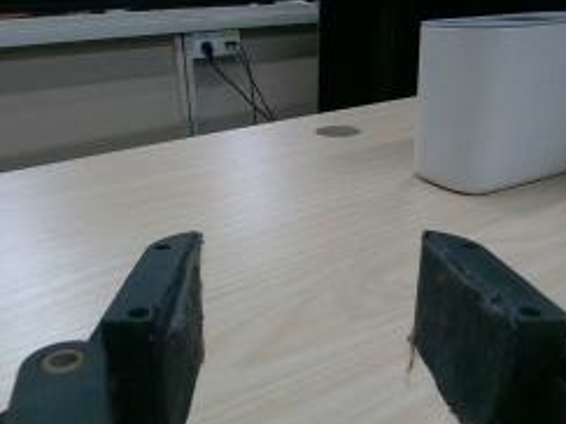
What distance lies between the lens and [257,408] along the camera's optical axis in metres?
0.178

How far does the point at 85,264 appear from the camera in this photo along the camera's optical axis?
0.280m

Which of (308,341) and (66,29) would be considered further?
(66,29)

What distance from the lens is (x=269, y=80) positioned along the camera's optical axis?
181.6 centimetres

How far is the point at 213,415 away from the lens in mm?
175

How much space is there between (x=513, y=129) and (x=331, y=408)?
9.86 inches

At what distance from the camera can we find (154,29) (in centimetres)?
152.4

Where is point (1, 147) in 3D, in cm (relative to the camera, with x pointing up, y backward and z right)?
(18.1, -141.2, -79.8)

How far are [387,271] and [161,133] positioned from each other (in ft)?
4.945

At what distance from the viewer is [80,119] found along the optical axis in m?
1.510

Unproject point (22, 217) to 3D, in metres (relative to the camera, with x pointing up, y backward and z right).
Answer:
(-0.004, -0.342, -0.180)

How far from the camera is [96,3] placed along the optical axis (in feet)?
3.374

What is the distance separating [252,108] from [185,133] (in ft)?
0.861

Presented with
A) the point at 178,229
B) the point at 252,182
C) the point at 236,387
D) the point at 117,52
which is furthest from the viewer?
the point at 117,52

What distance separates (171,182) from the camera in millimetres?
402

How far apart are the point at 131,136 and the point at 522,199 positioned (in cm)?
144.0

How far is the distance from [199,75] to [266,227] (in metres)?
1.449

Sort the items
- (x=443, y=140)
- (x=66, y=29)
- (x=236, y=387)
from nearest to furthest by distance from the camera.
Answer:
(x=236, y=387) → (x=443, y=140) → (x=66, y=29)

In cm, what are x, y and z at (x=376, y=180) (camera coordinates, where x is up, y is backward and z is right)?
(2.4, -39.6, 7.2)

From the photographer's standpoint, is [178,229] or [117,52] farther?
[117,52]

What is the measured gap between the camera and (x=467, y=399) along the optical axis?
83 mm

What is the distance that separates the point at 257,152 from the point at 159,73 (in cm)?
124.7
